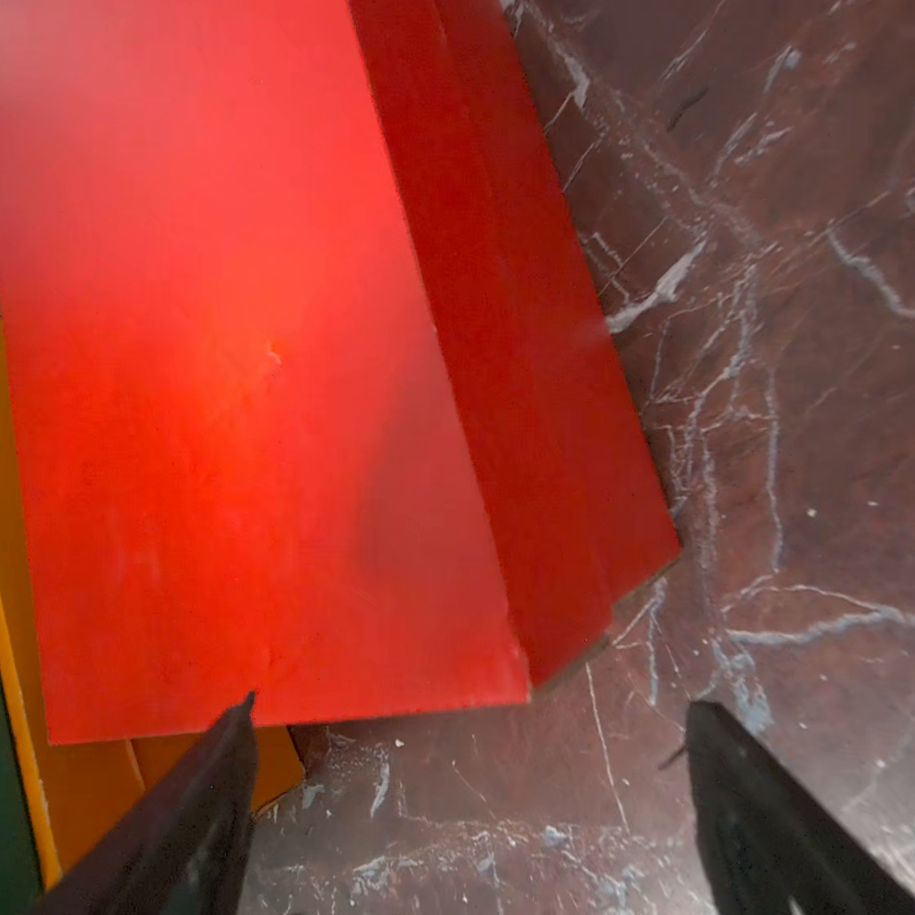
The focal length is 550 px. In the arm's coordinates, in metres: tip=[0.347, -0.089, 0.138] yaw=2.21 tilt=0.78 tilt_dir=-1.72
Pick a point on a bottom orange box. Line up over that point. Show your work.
Bottom orange box: pixel (85, 781)
Going straight down, the gripper lands at: (499, 714)
Error right in the picture ≈ -0.237 m
Error up in the picture ≈ -0.094 m
Picture right, in the arm's axes = (cos(yaw), sin(yaw)) = (cos(2.21), sin(2.21)) = (-0.597, 0.803)
Picture up, in the arm's axes = (-sin(yaw), cos(yaw)) = (-0.803, -0.597)
Move = error right × picture right + error up × picture up = -0.237 × (-0.597, 0.803) + (-0.094) × (-0.803, -0.597) = (0.217, -0.134) m
New position = tip + move = (0.347, -0.089) + (0.217, -0.134) = (0.564, -0.223) m
Distance to move = √(0.217² + (-0.134)²) = 0.255 m
Lined up already (within 0.02 m)? 0.255 ≥ 0.02, so no
